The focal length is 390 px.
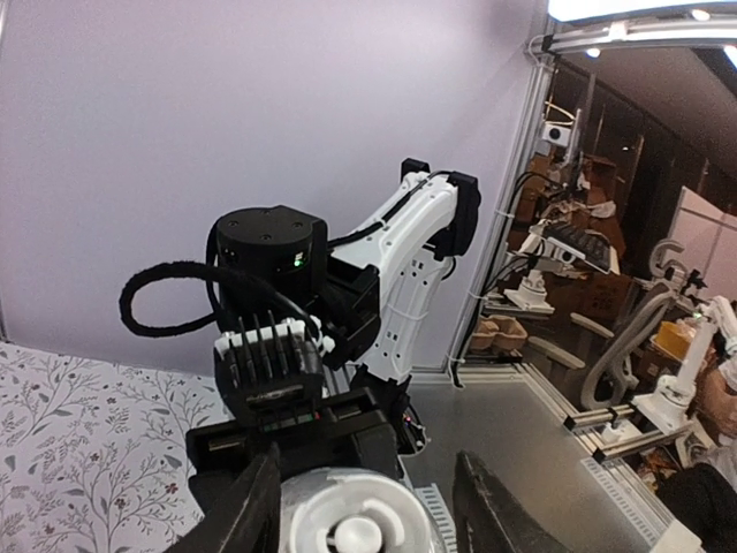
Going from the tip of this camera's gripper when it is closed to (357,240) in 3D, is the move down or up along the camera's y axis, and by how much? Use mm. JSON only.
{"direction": "up", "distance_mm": 80}

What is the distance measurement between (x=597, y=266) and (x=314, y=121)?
0.557 meters

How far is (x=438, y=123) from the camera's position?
25.83 inches

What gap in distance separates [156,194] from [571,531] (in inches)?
34.62

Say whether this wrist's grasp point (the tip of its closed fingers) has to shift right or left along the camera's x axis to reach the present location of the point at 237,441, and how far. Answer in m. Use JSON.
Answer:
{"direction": "left", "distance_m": 0.061}

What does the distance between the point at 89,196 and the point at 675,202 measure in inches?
173.66

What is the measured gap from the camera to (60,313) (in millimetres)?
617

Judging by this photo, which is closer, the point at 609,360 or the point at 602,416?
the point at 602,416

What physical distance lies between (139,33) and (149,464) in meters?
0.661

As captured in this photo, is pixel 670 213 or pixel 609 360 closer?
pixel 609 360

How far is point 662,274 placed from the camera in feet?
4.148

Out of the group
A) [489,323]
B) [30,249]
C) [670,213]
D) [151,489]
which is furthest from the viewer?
[670,213]

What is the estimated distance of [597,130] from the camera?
131.84 inches

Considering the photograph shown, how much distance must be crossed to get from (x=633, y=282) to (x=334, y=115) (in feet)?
11.702

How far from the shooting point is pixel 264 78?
56.6cm

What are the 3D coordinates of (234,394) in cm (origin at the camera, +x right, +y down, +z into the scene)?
(-4.2, 3.9, 11.6)

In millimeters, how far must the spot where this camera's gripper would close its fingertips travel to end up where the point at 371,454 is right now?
80

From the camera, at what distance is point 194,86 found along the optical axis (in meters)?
0.544

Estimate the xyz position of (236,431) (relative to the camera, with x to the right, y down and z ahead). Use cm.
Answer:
(-6.2, 7.7, 17.3)

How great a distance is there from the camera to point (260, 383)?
123 millimetres

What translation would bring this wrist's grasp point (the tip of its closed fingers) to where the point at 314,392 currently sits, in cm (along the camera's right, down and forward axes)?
(-1.9, -0.8, 4.6)

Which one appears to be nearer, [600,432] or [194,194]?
[194,194]

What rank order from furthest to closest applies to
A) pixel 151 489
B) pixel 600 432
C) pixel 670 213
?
pixel 670 213 > pixel 600 432 > pixel 151 489

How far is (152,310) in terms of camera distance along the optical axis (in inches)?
25.93

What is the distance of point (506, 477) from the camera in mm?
579

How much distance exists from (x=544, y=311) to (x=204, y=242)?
1170mm

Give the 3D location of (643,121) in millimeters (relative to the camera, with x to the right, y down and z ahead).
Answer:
(2908, -1572, 3194)
